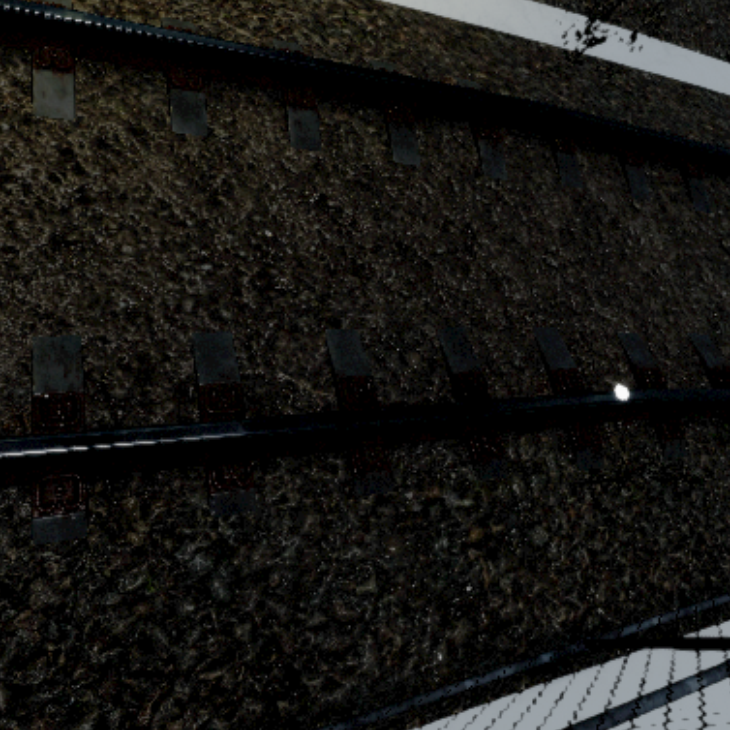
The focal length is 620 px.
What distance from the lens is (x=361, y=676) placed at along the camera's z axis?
2606 mm

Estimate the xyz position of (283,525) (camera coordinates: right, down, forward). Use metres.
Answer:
(-0.33, 0.64, 2.59)

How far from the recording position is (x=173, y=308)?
274cm

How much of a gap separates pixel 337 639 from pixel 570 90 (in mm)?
4365

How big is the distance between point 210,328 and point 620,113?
4.03 meters

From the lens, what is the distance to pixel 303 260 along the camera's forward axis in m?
3.13

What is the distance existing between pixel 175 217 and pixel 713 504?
11.2ft

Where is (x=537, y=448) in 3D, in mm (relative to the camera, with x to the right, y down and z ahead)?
(891, 418, 3278)

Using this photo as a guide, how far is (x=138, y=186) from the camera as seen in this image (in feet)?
9.48

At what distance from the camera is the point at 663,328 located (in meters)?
4.12

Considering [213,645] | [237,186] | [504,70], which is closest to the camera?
[213,645]

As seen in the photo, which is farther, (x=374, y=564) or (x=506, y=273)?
(x=506, y=273)

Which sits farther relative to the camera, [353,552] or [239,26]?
[239,26]

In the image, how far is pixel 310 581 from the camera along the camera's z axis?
102 inches

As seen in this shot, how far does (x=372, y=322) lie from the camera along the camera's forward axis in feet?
10.4

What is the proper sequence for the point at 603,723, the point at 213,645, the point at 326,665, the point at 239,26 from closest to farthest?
the point at 603,723 → the point at 213,645 → the point at 326,665 → the point at 239,26

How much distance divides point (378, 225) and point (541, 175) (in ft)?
4.88

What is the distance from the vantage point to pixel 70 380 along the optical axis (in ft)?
7.93

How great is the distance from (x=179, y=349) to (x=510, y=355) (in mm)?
1789

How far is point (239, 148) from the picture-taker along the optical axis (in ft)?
10.6

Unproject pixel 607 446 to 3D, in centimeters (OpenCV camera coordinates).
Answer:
(133, 43, 348)

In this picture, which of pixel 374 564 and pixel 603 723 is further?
pixel 374 564

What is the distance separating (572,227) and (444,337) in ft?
4.94
